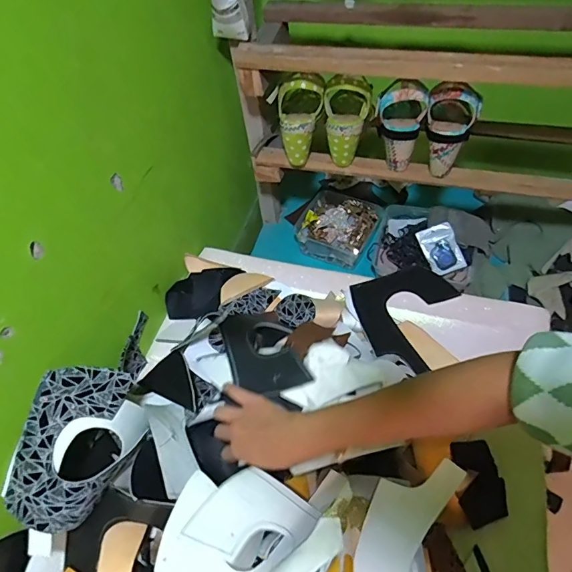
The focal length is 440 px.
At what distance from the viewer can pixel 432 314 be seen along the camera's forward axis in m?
0.724

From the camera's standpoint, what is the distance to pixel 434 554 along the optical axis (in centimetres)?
52.9

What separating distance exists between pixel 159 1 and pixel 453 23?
44.7cm

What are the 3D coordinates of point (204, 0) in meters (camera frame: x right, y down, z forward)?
(-0.127, -0.443, 0.678)

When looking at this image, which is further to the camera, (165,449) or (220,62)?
(220,62)

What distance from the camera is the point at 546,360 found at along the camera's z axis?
337 mm

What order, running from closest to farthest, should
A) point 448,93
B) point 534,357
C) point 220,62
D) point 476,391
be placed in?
point 534,357
point 476,391
point 448,93
point 220,62

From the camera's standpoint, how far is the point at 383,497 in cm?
49.1

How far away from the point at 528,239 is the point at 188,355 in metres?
0.744

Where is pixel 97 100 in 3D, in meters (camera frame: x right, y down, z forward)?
(-0.220, -0.217, 0.511)

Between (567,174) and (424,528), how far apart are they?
3.062ft

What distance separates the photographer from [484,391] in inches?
15.67

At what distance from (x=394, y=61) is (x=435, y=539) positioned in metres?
0.642

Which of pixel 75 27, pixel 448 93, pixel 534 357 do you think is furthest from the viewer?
pixel 448 93

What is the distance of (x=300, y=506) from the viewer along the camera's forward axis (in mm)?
482

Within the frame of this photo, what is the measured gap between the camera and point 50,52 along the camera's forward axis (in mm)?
432

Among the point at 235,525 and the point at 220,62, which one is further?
the point at 220,62

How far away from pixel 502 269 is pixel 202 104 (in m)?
0.679

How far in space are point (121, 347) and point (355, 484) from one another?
372 mm

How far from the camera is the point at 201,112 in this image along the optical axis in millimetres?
779

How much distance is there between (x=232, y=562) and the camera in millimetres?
451

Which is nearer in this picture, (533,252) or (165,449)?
(165,449)

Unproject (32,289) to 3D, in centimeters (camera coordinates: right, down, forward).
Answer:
(-27.2, 0.3, 46.9)
